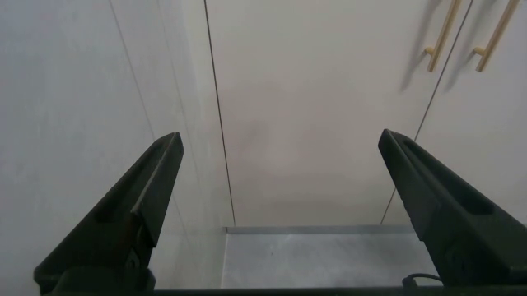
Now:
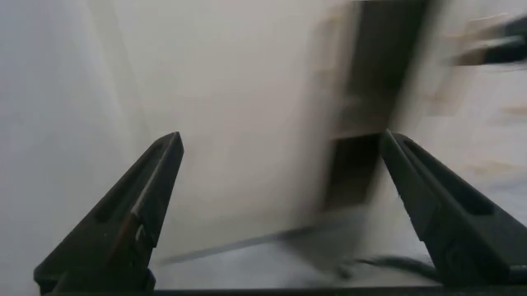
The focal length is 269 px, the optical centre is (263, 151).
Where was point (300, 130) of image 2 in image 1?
[391, 120]
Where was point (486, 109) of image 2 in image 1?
out of view
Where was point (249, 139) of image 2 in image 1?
[332, 122]
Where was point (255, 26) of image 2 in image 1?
out of view
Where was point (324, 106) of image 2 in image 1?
[425, 96]
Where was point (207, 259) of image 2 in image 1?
[265, 238]
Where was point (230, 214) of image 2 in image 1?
[296, 198]
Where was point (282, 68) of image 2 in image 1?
[384, 46]
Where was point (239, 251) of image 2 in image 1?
[298, 237]
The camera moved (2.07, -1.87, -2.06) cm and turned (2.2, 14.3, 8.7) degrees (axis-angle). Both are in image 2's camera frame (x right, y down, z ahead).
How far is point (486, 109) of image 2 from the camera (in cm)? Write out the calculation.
In image 1: out of view, so can't triangulate
Estimated depth ≈ 71.3 cm
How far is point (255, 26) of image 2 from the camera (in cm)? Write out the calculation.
In image 1: out of view, so can't triangulate
Estimated depth ≈ 41.7 cm
